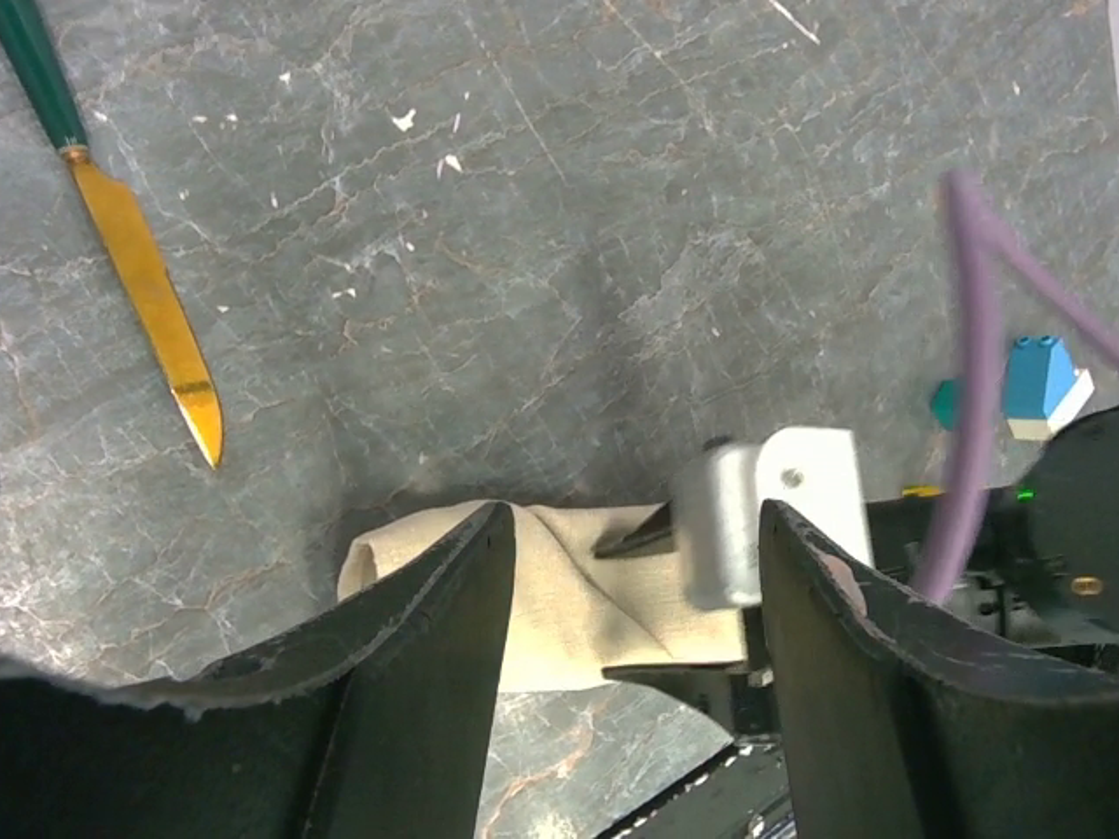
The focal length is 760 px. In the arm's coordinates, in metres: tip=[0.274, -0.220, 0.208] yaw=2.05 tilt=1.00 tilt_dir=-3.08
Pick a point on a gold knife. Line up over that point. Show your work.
Gold knife: pixel (72, 147)
Going straight down, the gripper lands at: (387, 465)
Offset right in the picture: about -0.106 m
Offset up in the picture: about 0.111 m
Picture right, in the arm's axes = (cos(yaw), sin(yaw)) = (cos(2.05), sin(2.05)) = (-0.461, 0.887)
Picture up, in the arm's axes = (-sin(yaw), cos(yaw)) = (-0.887, -0.461)
Move = offset right * picture right + offset up * picture up = -0.106 * (-0.461, 0.887) + 0.111 * (-0.887, -0.461) = (-0.050, -0.145) m
New position = tip + move = (0.274, -0.220) + (-0.050, -0.145) = (0.224, -0.365) m
Distance to move = sqrt((-0.050)^2 + (-0.145)^2) = 0.153 m
Lined up before moving (within 0.02 m)? 0.153 >= 0.02, so no
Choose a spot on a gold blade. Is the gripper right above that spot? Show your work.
Gold blade: pixel (114, 208)
Going straight down, the gripper lands at: (387, 465)
Offset right in the picture: about -0.094 m
Offset up in the picture: about 0.094 m
Picture right, in the arm's axes = (cos(yaw), sin(yaw)) = (cos(2.05), sin(2.05)) = (-0.461, 0.887)
Picture up, in the arm's axes = (-sin(yaw), cos(yaw)) = (-0.887, -0.461)
Move = offset right * picture right + offset up * picture up = -0.094 * (-0.461, 0.887) + 0.094 * (-0.887, -0.461) = (-0.040, -0.127) m
New position = tip + move = (0.274, -0.220) + (-0.040, -0.127) = (0.234, -0.347) m
Distance to move = sqrt((-0.040)^2 + (-0.127)^2) = 0.133 m
Lined up (within 0.02 m)? 0.133 >= 0.02, so no
